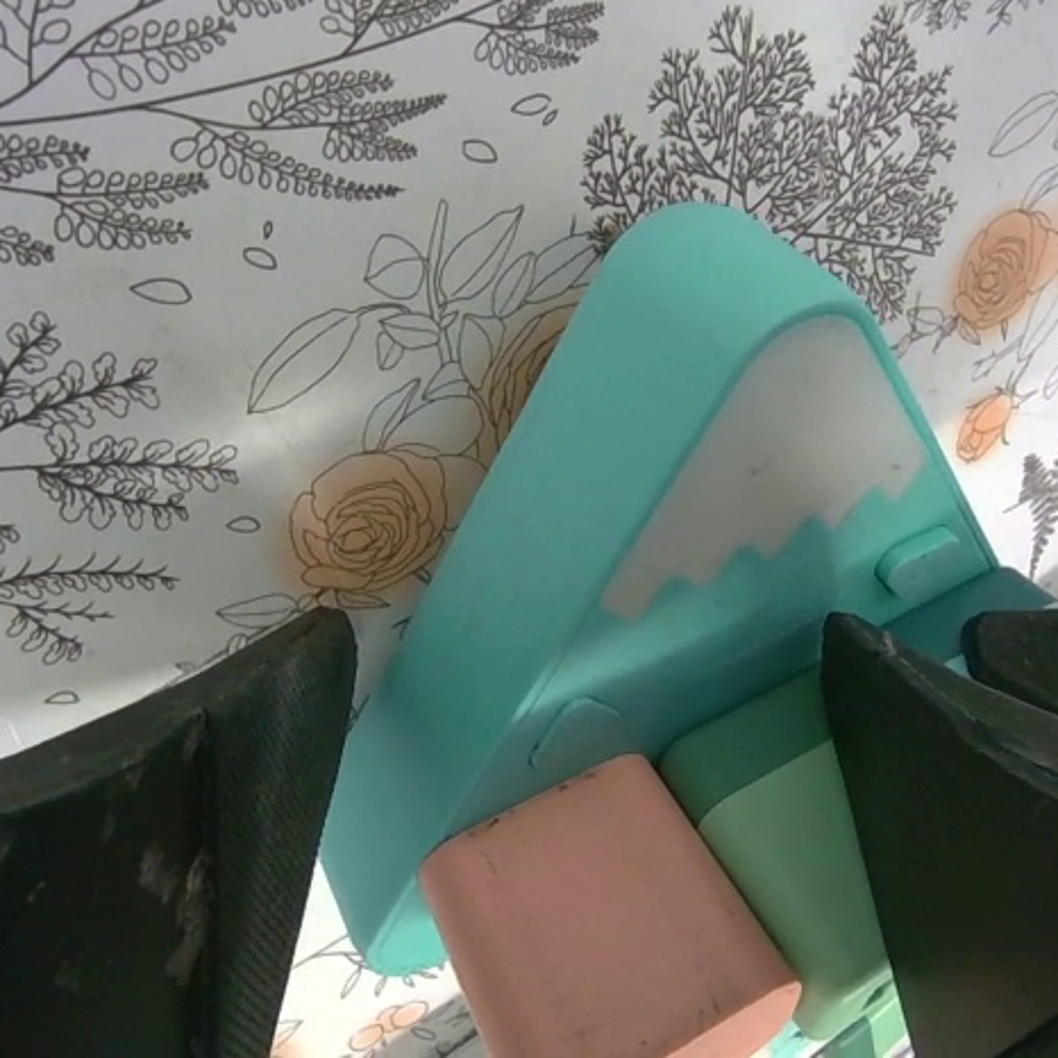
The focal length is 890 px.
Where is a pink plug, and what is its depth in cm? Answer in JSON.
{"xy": [609, 931], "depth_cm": 11.9}
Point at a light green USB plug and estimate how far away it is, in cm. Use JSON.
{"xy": [777, 843], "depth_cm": 12.8}
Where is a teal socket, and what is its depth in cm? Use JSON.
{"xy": [539, 559], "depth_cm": 12.4}
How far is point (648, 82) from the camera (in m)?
0.136
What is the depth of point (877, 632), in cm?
12.8
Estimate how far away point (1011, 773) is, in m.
0.081
